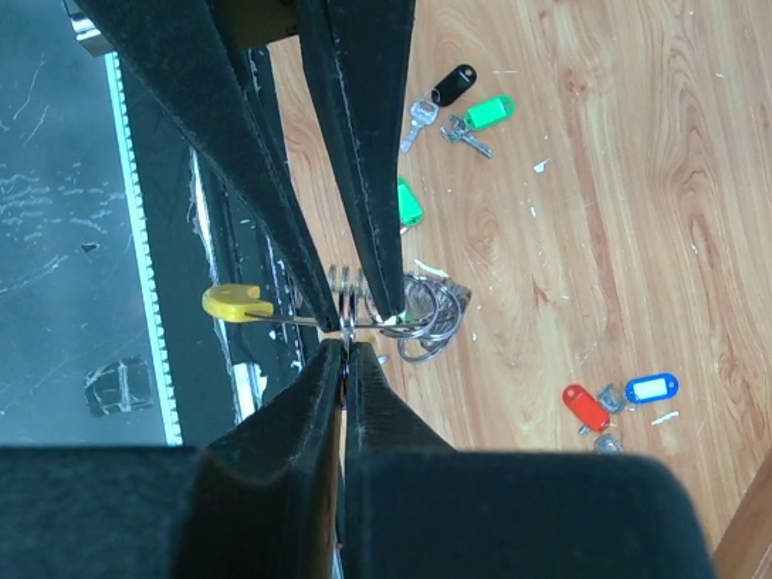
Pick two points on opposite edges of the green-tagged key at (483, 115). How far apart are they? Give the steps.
True size ≈ 4.9 cm
Endpoints: (466, 122), (514, 103)
Size in pixels = √((514 - 466)² + (122 - 103)²) = 52 px
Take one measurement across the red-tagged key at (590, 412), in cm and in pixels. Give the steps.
True size ≈ 4.8 cm
Endpoints: (566, 388), (605, 427)
Size in pixels = √((605 - 566)² + (427 - 388)²) = 55 px
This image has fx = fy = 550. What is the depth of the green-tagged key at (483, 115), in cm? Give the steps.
Depth = focal length · true size / size in pixels = 550 · 4.9 / 52 = 51.8 cm
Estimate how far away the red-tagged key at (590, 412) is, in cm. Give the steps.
Depth = focal length · true size / size in pixels = 550 · 4.8 / 55 = 48.0 cm
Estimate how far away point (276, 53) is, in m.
0.507
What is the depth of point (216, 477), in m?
0.037
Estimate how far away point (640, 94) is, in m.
0.509
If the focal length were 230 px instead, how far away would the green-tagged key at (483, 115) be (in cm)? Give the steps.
Depth = focal length · true size / size in pixels = 230 · 4.9 / 52 = 21.7 cm
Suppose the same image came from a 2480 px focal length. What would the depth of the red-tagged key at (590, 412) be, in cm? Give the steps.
Depth = focal length · true size / size in pixels = 2480 · 4.8 / 55 = 216.4 cm
